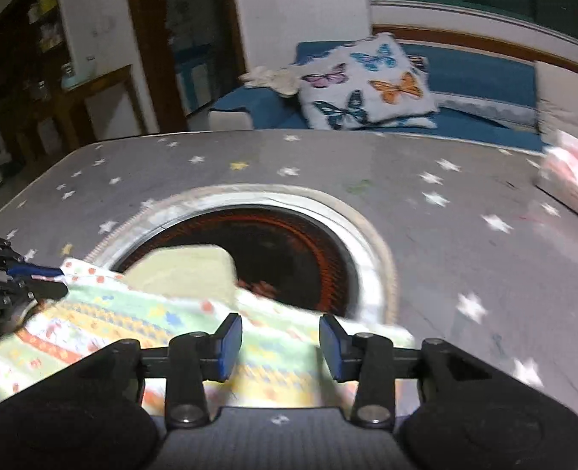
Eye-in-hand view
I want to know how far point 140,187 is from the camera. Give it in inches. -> 16.3 inches
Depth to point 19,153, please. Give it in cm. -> 288.3 centimetres
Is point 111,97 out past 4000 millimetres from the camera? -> Nope
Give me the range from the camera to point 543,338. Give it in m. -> 0.168 metres
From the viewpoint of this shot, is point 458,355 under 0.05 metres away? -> Nope
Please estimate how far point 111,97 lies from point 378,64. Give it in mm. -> 2151 millimetres
